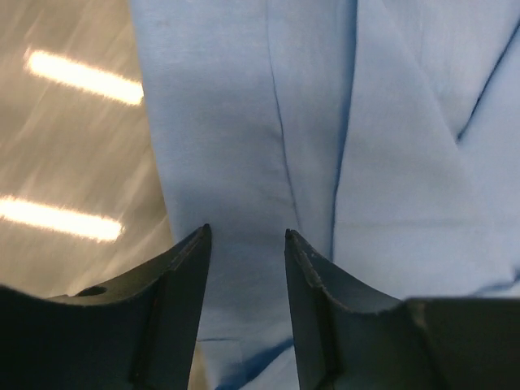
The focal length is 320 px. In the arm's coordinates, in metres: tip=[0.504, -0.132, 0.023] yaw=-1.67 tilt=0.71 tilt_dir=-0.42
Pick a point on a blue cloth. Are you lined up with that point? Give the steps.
Blue cloth: at (351, 123)
Where the gripper would land if lowered straight down: (243, 230)
Gap right in the picture ≈ 0.052 m
Gap up in the picture ≈ 0.051 m
Picture right, in the arm's axes = (cos(yaw), sin(yaw)) = (cos(-1.67), sin(-1.67)) = (-0.099, -0.995)
Picture up, in the arm's axes = (-sin(yaw), cos(yaw)) = (0.995, -0.099)
Move = gap right · picture right + gap up · picture up = 0.052 · (-0.099, -0.995) + 0.051 · (0.995, -0.099) = (0.046, -0.057) m
Target = tip + move = (0.504, -0.132) + (0.046, -0.057) = (0.550, -0.189) m
Length of the move = √(0.046² + (-0.057)²) = 0.073 m
Lined up (within 0.02 m)? 0.073 ≥ 0.02, so no
